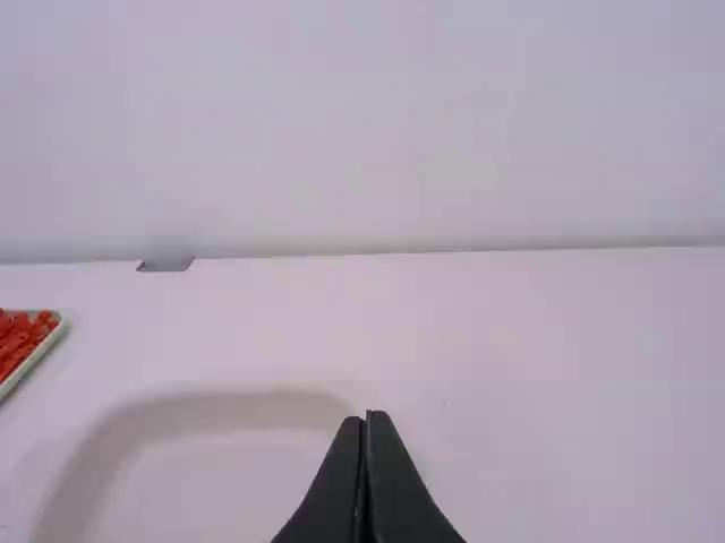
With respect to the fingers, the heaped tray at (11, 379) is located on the left.
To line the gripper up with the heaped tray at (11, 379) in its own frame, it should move 30.0 cm left and 16.9 cm down.
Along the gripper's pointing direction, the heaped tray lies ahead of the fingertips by 22.6 cm.
